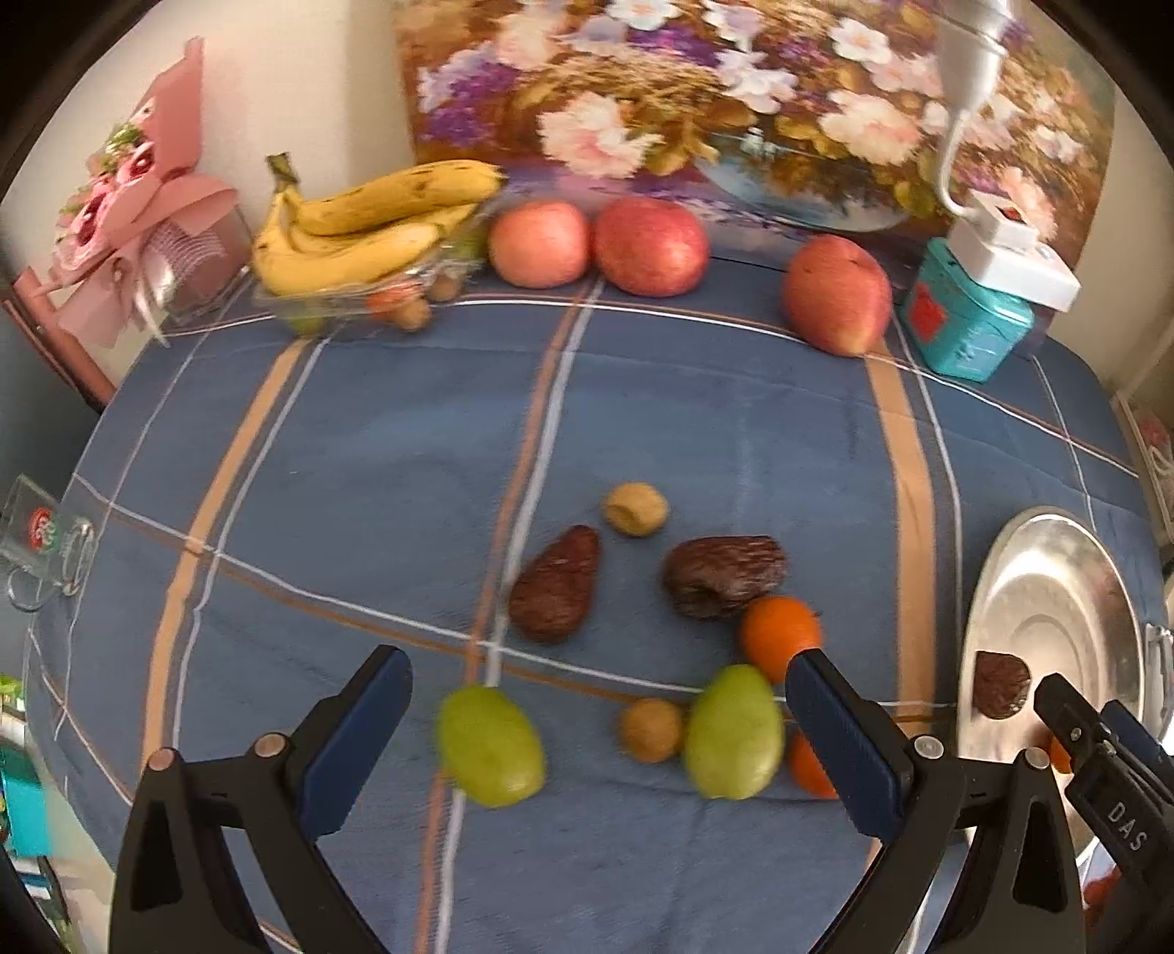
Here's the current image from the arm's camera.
Question: Tell me how wide the wrinkled dark-brown date-like fruit at column 711, row 577 is. Roughly is fine. Say it as you would aloud.
Answer: Three centimetres.

Question: hey which is further back, the teal tin at column 960, row 336 or the green mango at column 735, row 720
Answer: The teal tin.

